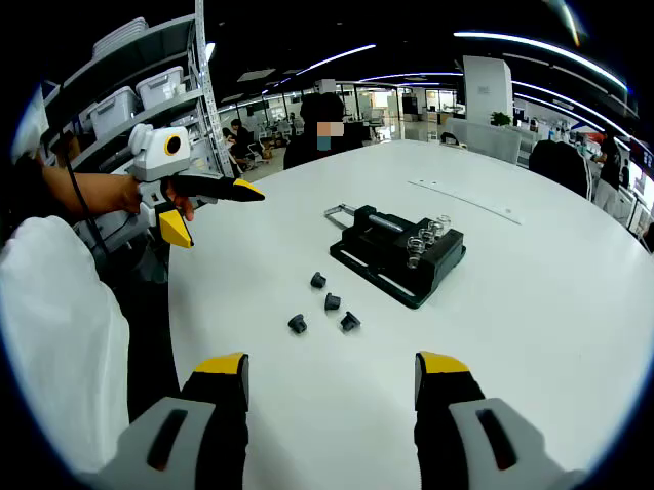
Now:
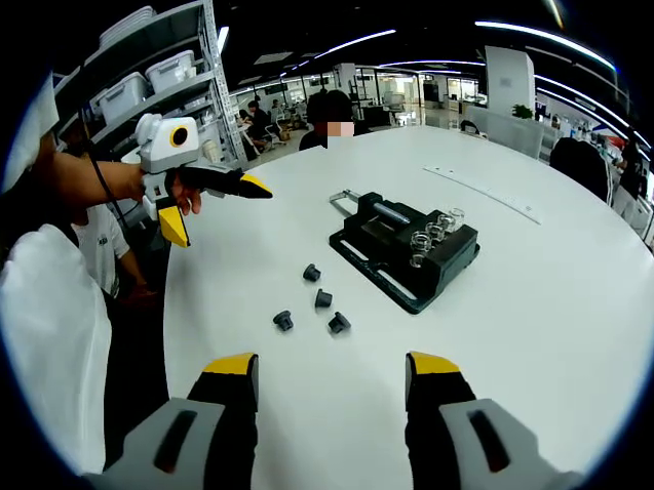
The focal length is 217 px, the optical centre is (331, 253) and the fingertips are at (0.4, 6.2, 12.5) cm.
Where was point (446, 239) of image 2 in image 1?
[436, 242]
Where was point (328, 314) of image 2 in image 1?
[337, 315]
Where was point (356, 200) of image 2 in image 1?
[352, 213]
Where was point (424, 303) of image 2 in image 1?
[422, 299]
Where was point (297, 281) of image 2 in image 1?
[304, 289]
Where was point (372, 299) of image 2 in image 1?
[375, 299]
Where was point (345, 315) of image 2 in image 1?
[354, 314]
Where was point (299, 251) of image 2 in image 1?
[302, 262]
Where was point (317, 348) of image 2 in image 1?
[330, 346]
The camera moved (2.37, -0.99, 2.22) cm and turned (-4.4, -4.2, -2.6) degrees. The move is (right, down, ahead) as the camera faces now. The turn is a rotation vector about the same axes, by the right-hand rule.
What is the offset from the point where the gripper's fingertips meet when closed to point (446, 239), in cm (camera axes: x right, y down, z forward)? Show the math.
Match in image 1: (436, 242)
Lens distortion: small
Corrected for the turn = (436, 242) rotated by (4.4, 4.2, 2.6) degrees = (458, 230)
Parallax in x = 458 - 446 = 12 px
Pixels from centre = 458 - 331 = 127 px
Depth = (focal length · move right - pixels from centre · move ahead) / parallax = (217 · 2.37 - 127 · 2.22) / 12 = (514.29 - 281.94) / 12 = 232.35 / 12 = 19.4 cm
Right of the camera ≈ 11.4 cm
Down from the camera ≈ -1.4 cm
Offset = (right, down, depth) - fingertips = (11.4, -1.4, 19.4) - (0.4, 6.2, 12.5) = (11.0, -7.6, 6.9) cm
Is that point where the fingertips would close? no
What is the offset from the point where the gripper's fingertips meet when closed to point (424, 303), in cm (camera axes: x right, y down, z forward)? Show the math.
Match in image 1: (422, 299)
Lens distortion: small
Corrected for the turn = (422, 299) rotated by (4.4, 4.2, 2.6) degrees = (438, 288)
Parallax in y = 288 - 303 = -15 px
Pixels from centre = 288 - 253 = 35 px
Depth = (focal length · move down - pixels from centre · move ahead) / parallax = (217 · (-0.99) - 35 · 2.22) / (-15) = (-214.83 - 77.7) / (-15) = -292.53 / (-15) = 19.5 cm
Right of the camera ≈ 9.1 cm
Down from the camera ≈ 5.0 cm
Offset = (right, down, depth) - fingertips = (9.1, 5.0, 19.5) - (0.4, 6.2, 12.5) = (8.7, -1.2, 7.0) cm
Is that point where the fingertips would close? no
